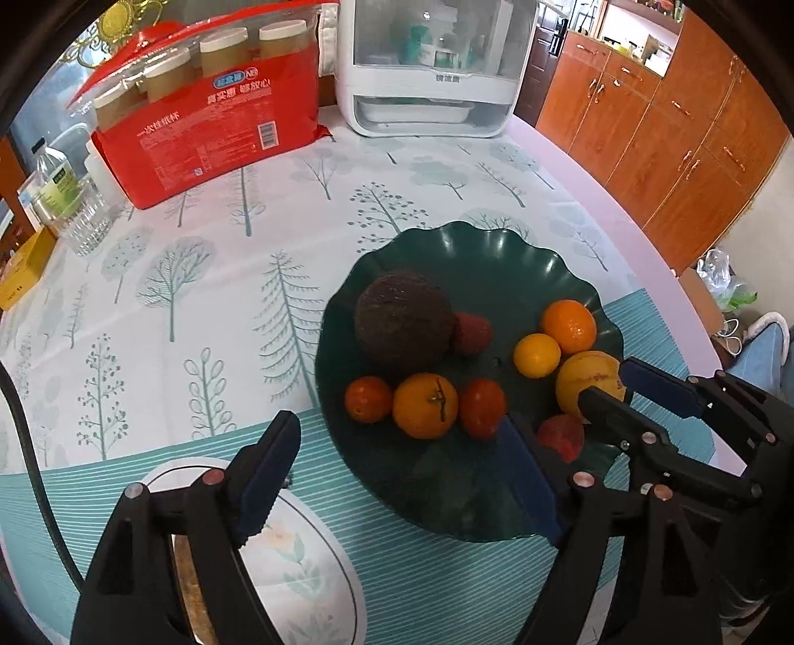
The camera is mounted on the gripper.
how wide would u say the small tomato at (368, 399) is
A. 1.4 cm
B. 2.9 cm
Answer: B.
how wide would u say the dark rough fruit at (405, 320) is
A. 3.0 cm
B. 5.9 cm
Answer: B.
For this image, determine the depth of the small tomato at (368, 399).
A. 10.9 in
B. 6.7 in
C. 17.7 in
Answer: B.
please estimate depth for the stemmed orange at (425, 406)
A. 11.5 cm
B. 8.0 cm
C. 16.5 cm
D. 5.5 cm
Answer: C.
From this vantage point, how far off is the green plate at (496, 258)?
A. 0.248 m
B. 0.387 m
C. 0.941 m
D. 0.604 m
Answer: A.
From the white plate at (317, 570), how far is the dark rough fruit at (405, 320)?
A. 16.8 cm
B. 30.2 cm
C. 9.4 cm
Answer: A.
